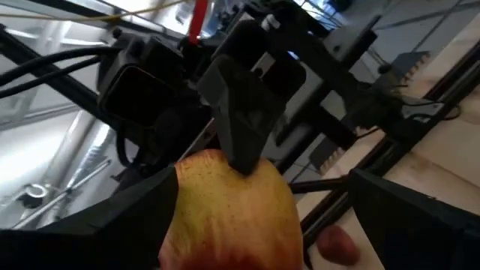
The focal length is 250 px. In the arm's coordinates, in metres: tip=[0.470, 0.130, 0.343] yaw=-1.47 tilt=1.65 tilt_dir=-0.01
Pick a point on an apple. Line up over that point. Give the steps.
Apple: pixel (232, 210)
Where the gripper would land: (266, 178)
Gap right in the picture ≈ -0.017 m
Gap up in the picture ≈ -0.008 m
Picture right, in the arm's axes = (cos(yaw), sin(yaw)) = (cos(-1.47), sin(-1.47)) = (0.101, -0.995)
Picture up, in the arm's axes = (-sin(yaw), cos(yaw)) = (0.995, 0.101)
Move = gap right * picture right + gap up * picture up = -0.017 * (0.101, -0.995) + (-0.008) * (0.995, 0.101) = (-0.010, 0.016) m
Target = tip + move = (0.470, 0.130) + (-0.010, 0.016) = (0.460, 0.146) m
Distance to move = sqrt((-0.010)^2 + 0.016^2) = 0.019 m
Lined up before the move (within 0.02 m)? 0.019 < 0.02, so yes
